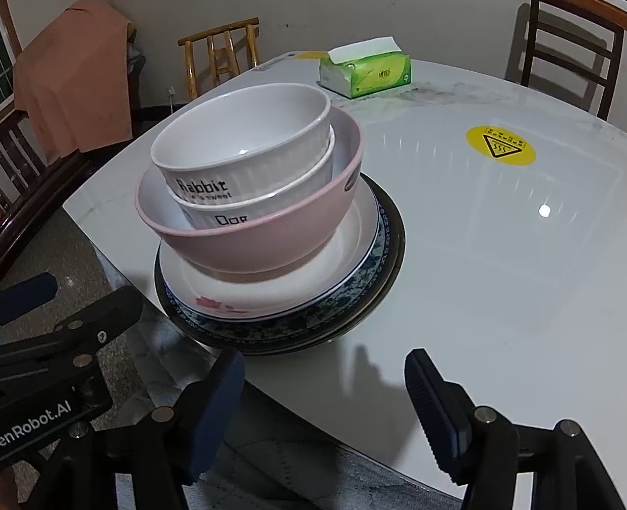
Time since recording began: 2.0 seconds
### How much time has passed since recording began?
2.0 seconds have passed since recording began.

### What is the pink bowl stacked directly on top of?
A white plate

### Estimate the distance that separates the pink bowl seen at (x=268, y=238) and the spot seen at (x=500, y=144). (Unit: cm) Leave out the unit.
35

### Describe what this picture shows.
A stack of bowls and plates sits near the edge of a glossy white table, with a green tissue pack and chairs behind it and black gripper parts in the foreground.

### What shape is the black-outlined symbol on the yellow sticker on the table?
The symbol is a triangle.

